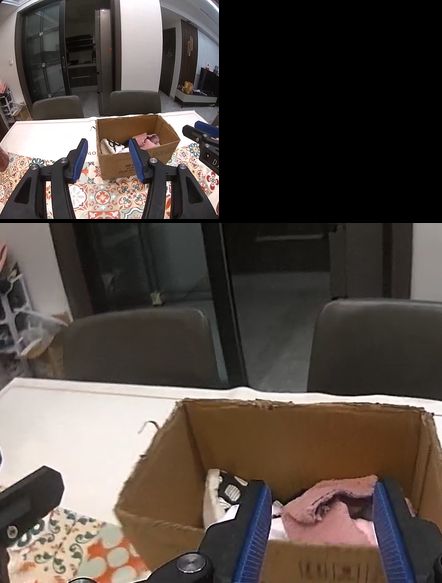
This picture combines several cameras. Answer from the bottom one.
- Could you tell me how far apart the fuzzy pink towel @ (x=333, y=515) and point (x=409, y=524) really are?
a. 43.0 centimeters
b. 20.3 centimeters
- b
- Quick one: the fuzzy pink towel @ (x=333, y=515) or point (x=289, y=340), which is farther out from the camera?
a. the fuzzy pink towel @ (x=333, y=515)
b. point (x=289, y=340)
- b
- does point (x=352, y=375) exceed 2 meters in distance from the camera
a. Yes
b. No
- b
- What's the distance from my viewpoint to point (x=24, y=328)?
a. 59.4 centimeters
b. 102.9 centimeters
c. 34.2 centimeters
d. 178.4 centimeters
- d
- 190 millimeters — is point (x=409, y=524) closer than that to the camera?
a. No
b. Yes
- b
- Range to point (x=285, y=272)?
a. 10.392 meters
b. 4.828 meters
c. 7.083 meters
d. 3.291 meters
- d
